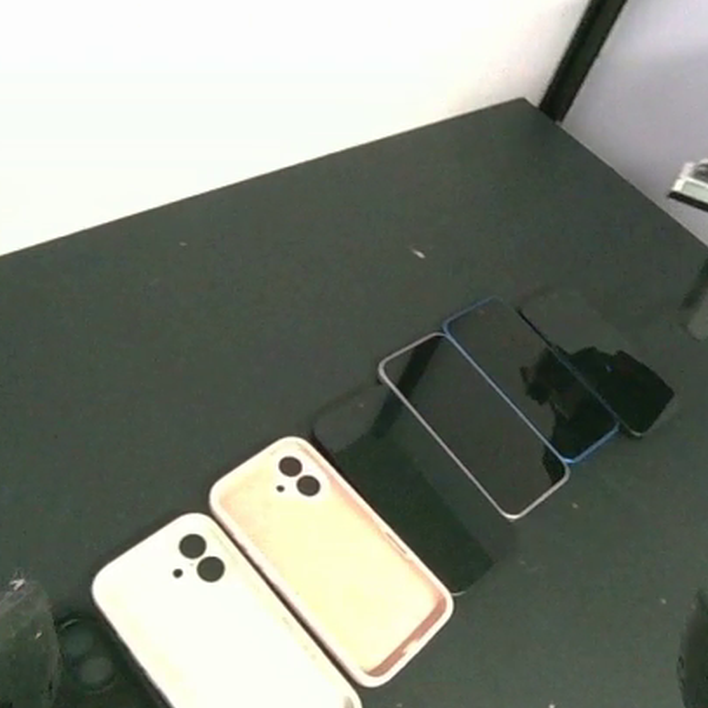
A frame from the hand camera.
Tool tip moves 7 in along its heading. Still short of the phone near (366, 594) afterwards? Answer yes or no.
yes
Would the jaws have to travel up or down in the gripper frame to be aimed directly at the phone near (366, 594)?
down
